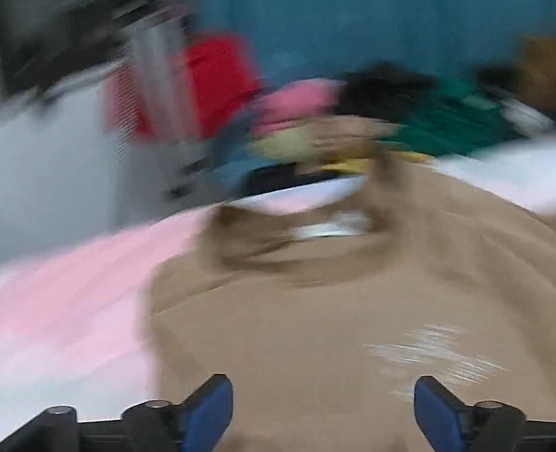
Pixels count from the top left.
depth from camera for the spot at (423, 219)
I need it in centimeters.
34.0 centimeters or so.
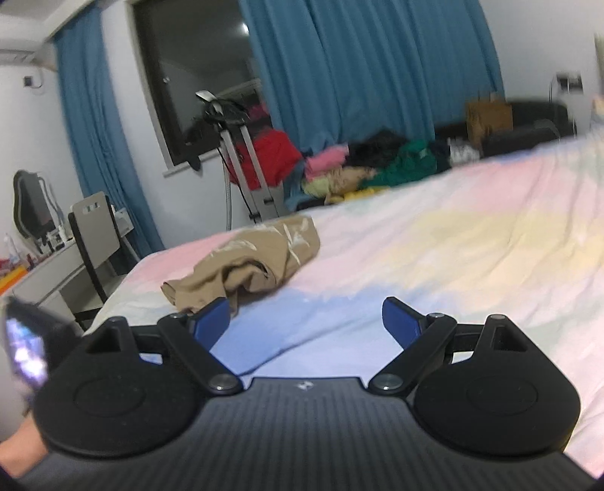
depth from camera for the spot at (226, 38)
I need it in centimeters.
147.3 centimeters or so.
